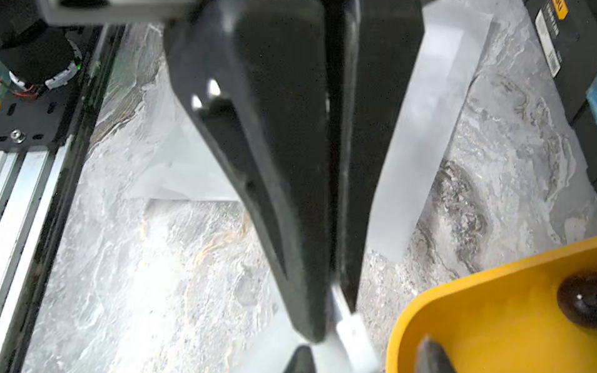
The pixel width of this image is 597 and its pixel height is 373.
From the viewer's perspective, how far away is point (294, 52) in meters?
0.083

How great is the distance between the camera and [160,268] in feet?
1.346

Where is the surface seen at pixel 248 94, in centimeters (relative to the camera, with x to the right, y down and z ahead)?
(-0.9, -1.7, 8.4)

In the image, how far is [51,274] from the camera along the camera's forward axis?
424 millimetres

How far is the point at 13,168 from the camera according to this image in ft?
1.557

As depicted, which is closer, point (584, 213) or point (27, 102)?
point (584, 213)

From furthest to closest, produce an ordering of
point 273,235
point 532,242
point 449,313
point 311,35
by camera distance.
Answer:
point 532,242
point 449,313
point 273,235
point 311,35

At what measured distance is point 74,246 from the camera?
431mm

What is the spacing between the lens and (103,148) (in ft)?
1.559

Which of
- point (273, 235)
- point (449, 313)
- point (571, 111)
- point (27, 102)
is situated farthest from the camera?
point (27, 102)

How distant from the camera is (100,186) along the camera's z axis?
1.493ft

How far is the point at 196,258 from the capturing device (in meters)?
0.409

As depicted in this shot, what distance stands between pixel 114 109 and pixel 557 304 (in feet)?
1.569

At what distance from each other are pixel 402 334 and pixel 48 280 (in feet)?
1.019

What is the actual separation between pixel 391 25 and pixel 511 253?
34.5cm

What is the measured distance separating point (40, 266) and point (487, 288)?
382 mm

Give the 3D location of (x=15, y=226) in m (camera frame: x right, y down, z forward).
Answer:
(-0.252, 0.029, 0.445)

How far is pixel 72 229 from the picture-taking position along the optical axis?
17.30 inches

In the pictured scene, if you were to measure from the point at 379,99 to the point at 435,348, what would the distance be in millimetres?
53

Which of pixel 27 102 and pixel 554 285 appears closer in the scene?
pixel 554 285

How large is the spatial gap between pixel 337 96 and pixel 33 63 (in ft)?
1.552

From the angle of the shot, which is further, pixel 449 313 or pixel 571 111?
pixel 571 111

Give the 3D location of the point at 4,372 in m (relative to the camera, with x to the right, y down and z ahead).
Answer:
(-0.220, 0.130, 0.392)
